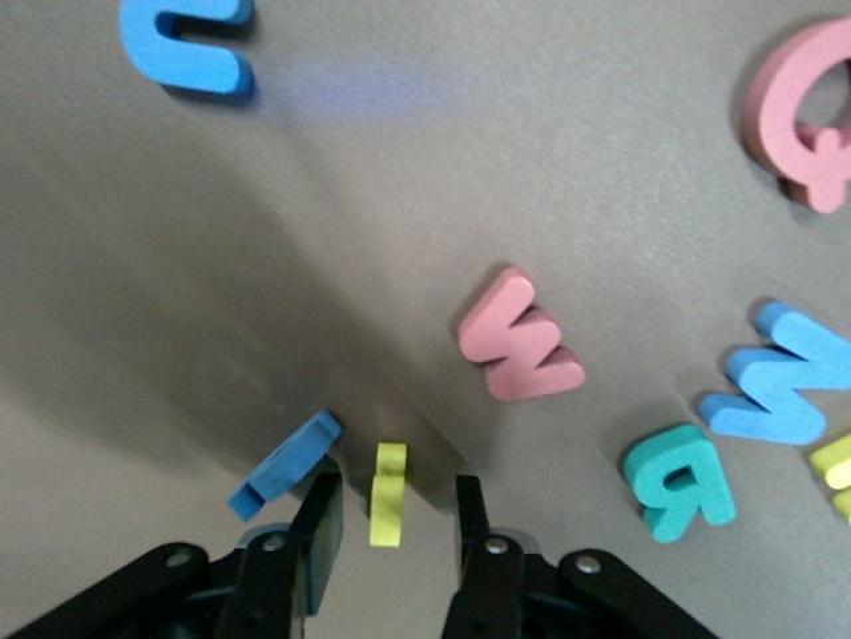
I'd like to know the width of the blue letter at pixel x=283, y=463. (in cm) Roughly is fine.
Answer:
1 centimetre
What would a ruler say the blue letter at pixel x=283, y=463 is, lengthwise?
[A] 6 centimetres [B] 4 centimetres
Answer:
[B] 4 centimetres
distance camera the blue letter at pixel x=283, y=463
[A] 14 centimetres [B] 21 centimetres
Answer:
[A] 14 centimetres
